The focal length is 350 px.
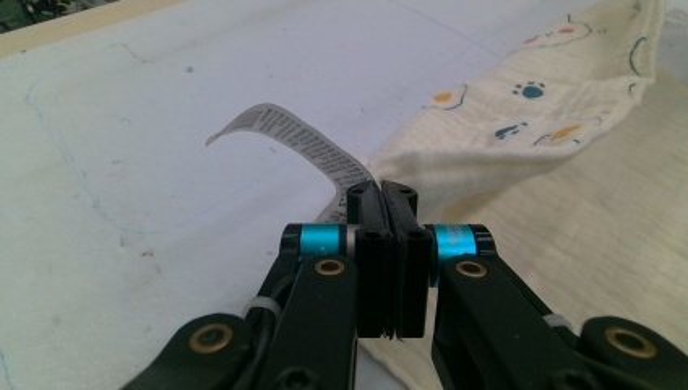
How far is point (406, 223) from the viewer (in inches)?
3.44

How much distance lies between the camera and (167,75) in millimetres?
244

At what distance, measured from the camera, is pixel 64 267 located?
159 mm

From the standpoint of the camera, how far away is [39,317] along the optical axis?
0.479 feet

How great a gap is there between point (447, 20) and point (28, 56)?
0.326m

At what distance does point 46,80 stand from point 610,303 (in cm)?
35.5

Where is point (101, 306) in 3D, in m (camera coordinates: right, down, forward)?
(-0.104, 0.048, 0.150)

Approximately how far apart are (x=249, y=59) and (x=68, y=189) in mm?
144

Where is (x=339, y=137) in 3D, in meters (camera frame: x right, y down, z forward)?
(-0.003, -0.035, 0.215)

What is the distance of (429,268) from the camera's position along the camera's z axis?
0.268 ft

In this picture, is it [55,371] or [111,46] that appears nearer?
[55,371]

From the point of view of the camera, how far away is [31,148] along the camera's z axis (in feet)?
0.655

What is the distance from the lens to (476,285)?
68 mm

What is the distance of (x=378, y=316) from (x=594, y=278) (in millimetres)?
139

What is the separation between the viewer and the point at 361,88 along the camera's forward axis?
0.803 ft

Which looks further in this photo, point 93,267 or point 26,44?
point 26,44

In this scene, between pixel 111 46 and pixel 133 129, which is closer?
pixel 133 129

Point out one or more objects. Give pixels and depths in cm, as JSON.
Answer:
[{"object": "printed label", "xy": [301, 142], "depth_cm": 13.6}]
